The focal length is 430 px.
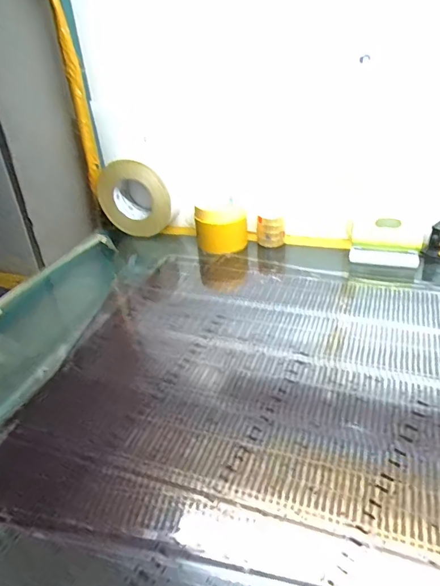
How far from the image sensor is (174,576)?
0.293 metres

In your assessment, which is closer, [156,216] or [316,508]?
[316,508]

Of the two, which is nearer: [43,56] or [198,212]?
[198,212]

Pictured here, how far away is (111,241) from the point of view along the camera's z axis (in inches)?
32.52

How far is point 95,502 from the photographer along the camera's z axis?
0.350 m

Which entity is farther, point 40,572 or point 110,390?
point 110,390

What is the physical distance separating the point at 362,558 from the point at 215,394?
19.4 cm

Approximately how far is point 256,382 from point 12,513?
0.811 ft

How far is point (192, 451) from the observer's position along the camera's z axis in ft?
1.271

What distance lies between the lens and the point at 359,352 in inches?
19.34

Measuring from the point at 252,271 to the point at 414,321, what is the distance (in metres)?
0.319

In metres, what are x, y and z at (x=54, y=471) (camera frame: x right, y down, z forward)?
(-0.144, 0.155, 0.377)

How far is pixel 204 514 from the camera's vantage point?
1.101 feet

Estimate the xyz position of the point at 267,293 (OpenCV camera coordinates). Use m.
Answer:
(0.085, 0.001, 0.780)

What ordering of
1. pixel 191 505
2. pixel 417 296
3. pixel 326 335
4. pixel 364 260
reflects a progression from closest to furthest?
pixel 191 505, pixel 326 335, pixel 417 296, pixel 364 260

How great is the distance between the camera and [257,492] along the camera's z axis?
1.159 feet

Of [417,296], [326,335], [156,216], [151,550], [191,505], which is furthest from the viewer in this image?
[156,216]

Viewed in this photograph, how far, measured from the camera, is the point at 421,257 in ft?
2.187

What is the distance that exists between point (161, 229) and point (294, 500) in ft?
1.769

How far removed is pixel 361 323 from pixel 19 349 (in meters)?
0.524

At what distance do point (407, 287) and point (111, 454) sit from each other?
0.443 metres

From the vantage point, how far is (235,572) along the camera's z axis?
11.52 inches

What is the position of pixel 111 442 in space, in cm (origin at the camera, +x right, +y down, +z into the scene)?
(-10.0, 13.9, 40.2)
